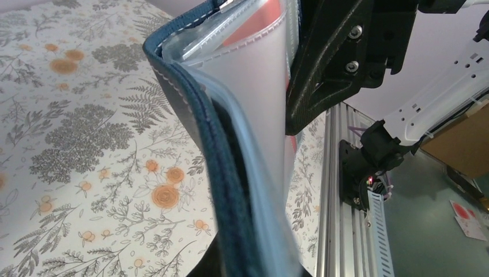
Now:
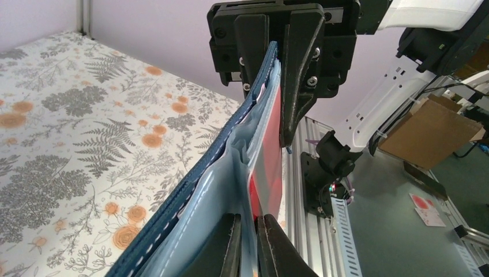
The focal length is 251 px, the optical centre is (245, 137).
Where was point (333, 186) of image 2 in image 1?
[370, 179]
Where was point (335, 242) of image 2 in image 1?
[369, 236]
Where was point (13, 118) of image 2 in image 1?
[66, 64]
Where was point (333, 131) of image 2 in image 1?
[382, 121]
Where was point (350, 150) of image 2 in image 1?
[400, 144]
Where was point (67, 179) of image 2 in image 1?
[111, 131]
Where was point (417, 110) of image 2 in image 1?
[475, 112]
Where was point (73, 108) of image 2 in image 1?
[120, 63]
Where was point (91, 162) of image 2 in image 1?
[135, 118]
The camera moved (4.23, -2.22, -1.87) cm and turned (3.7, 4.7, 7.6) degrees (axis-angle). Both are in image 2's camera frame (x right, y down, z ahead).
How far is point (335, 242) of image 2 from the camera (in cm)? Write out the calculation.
Same point in image 1: (369, 236)
Lens distortion: small
With the camera's turn undone = (369, 236) rotated by (-3.7, -4.7, -7.6) degrees = (360, 235)
Disparity in x = 360 - 335 = 25 px
Pixels from centre = 360 - 245 = 115 px
Depth = (focal length * move right - pixels from centre * move ahead) / disparity = (251 * 4.23 - 115 * (-1.87)) / 25 = (1061.73 - (-215.05)) / 25 = 1276.78 / 25 = 51.1 cm
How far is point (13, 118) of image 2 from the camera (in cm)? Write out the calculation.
Same point in image 1: (66, 64)
Lens distortion: small
With the camera's turn undone = (66, 64) rotated by (-3.7, -4.7, -7.6) degrees = (28, 104)
Disparity in x = 28 - 13 = 15 px
Pixels from centre = 28 - 245 = -217 px
Depth = (focal length * move right - pixels from centre * move ahead) / disparity = (251 * 4.23 - (-217) * (-1.87)) / 15 = (1061.73 - 405.79) / 15 = 655.94 / 15 = 43.7 cm
